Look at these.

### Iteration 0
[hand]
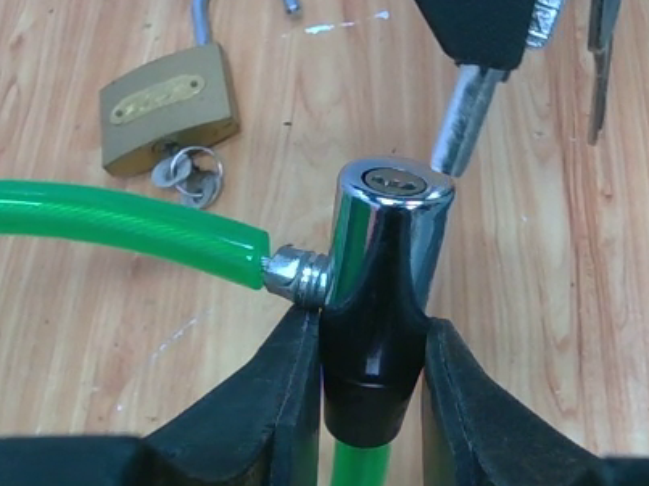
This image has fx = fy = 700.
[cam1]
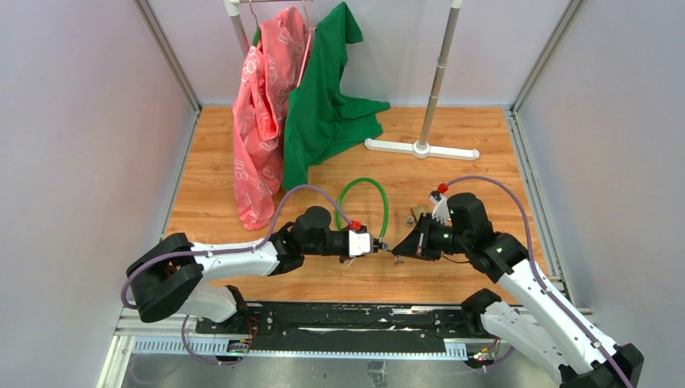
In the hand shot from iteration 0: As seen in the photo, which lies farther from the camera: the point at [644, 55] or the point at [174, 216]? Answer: The point at [644, 55]
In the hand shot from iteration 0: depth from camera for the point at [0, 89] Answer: Roughly 16.0 inches

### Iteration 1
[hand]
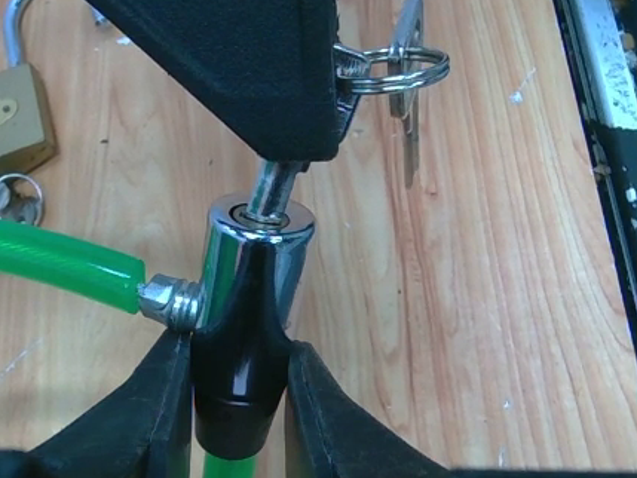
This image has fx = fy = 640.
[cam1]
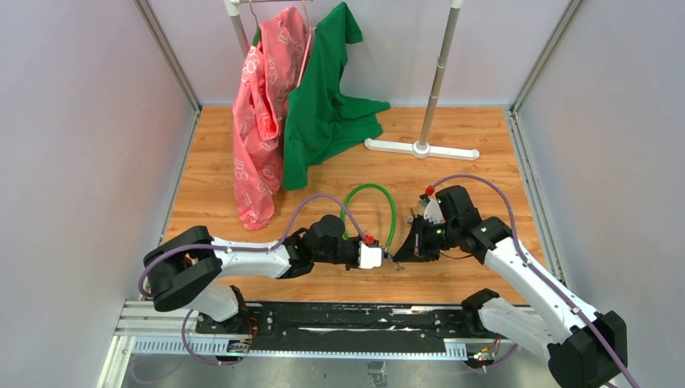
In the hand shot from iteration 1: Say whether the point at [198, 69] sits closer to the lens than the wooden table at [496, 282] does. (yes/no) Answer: Yes
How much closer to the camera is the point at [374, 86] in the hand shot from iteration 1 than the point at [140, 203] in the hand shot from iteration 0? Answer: 1.5 inches
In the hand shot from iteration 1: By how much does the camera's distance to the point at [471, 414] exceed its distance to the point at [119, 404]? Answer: Roughly 4.6 inches
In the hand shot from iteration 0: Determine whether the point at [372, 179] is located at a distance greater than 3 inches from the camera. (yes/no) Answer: Yes
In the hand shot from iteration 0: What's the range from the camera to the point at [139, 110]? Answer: Roughly 13.2 inches
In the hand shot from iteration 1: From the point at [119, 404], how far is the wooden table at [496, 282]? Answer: Roughly 6.2 inches
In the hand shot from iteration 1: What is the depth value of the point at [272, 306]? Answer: Roughly 4.7 inches
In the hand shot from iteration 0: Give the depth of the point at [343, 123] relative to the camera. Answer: Roughly 12.4 inches
